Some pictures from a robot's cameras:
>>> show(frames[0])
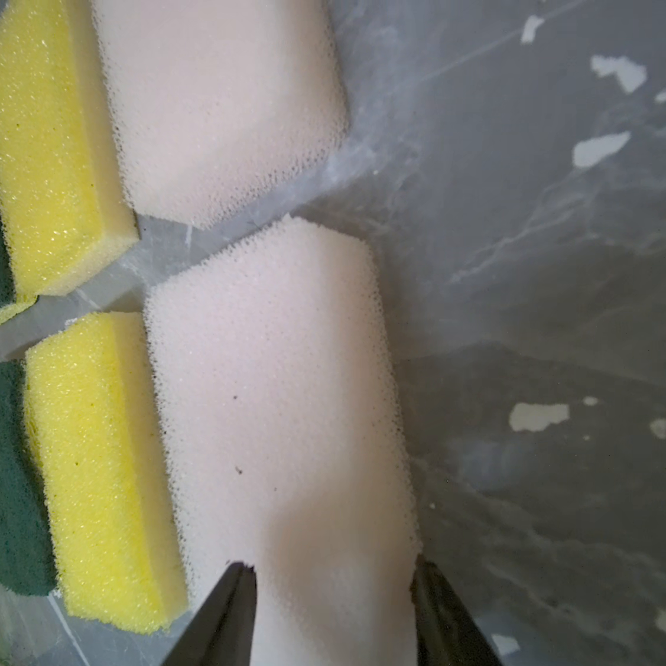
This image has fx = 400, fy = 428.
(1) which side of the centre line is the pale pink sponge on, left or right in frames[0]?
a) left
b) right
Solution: a
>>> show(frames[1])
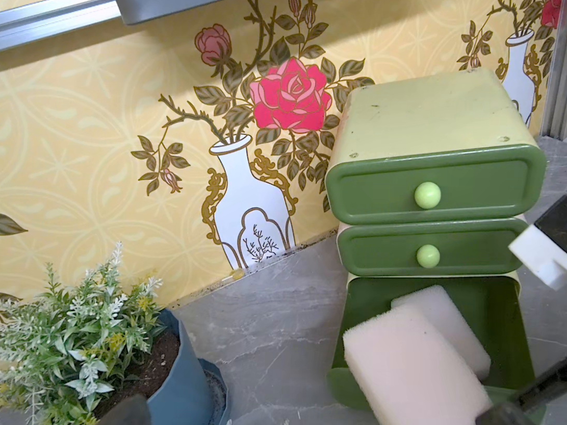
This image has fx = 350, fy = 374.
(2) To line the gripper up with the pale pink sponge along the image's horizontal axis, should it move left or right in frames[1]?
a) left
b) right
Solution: b
